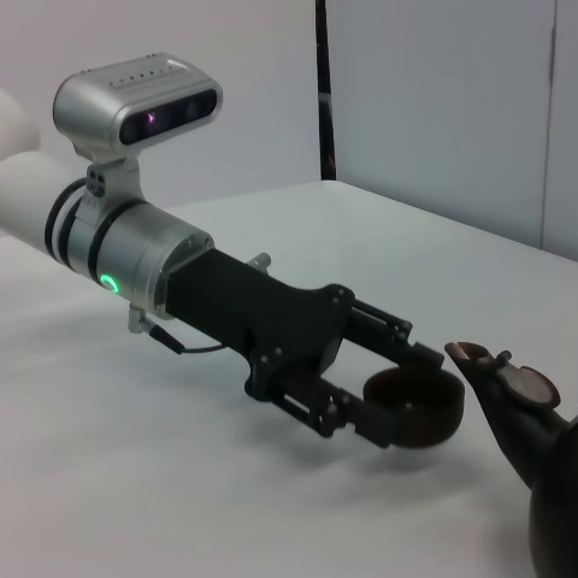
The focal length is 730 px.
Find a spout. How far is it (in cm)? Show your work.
Position in the image: (519, 397)
Endpoints: (487, 416), (549, 382)
Span in the image = √((549 − 487)² + (416 − 382)²) = 71 px
True span ≈ 2.9 cm
Depth = focal length × true span ÷ span in the image = 730 × 2.9 ÷ 71 = 29.8 cm
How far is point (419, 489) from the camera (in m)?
0.380
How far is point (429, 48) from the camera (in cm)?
80.0
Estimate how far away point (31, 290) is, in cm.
67.6
